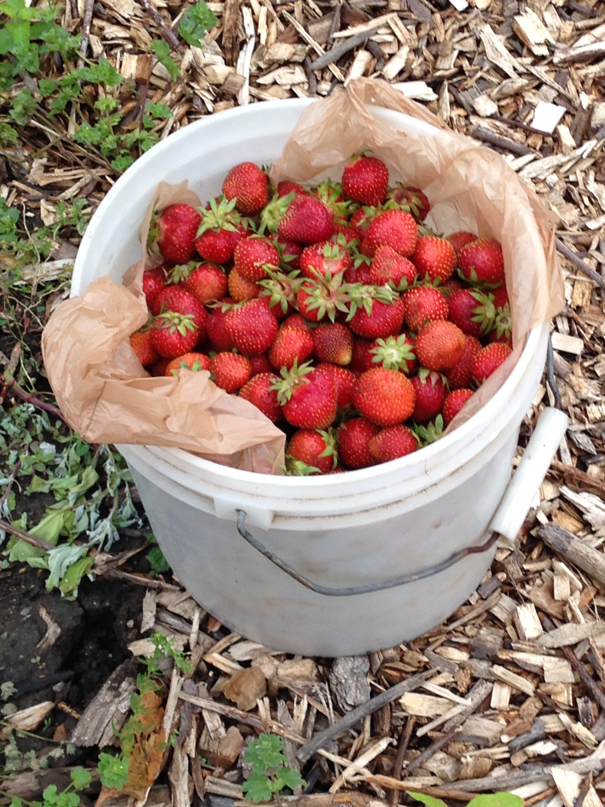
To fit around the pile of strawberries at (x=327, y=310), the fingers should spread 7.7 inches.
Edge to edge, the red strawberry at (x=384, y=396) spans 1.2 inches.
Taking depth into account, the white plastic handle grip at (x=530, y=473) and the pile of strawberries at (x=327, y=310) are 5.3 inches apart.
